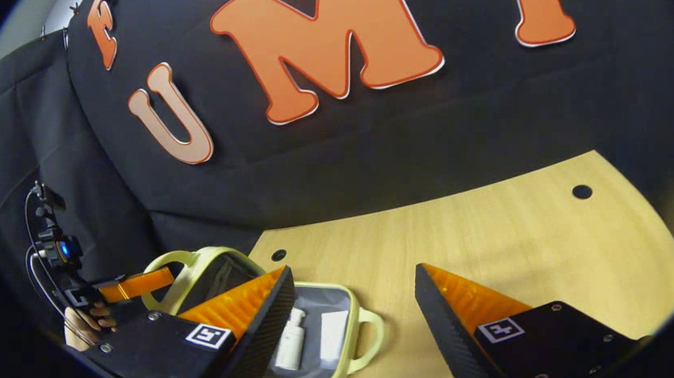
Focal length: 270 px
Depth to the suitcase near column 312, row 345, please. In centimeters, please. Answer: about 43.2 cm
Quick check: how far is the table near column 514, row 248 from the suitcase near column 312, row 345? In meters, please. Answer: about 0.468 m
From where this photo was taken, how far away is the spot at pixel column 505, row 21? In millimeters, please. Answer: about 281 mm
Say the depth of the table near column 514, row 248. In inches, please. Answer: about 17.3 in
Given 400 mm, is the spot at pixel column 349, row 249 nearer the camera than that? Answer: no
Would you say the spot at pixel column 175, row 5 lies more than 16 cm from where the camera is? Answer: yes
